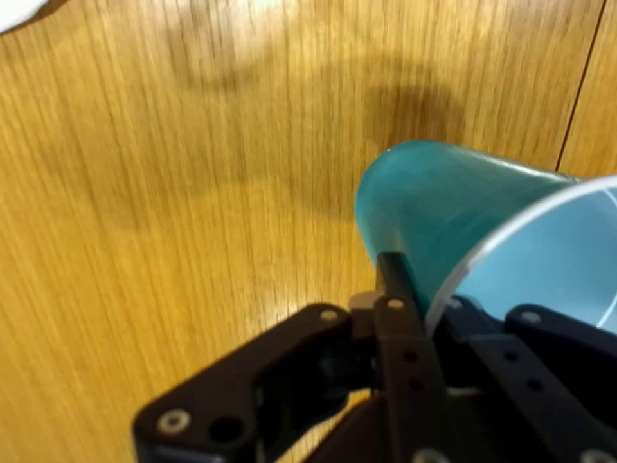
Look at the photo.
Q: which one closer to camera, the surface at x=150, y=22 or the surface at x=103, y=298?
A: surface at x=150, y=22
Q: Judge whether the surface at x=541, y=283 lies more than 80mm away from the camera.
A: Yes.
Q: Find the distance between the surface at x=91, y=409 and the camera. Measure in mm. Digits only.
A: 416
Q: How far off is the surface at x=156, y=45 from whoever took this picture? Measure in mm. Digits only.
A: 252
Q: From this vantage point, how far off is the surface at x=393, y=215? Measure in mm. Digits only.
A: 176
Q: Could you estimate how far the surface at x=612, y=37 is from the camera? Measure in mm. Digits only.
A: 237
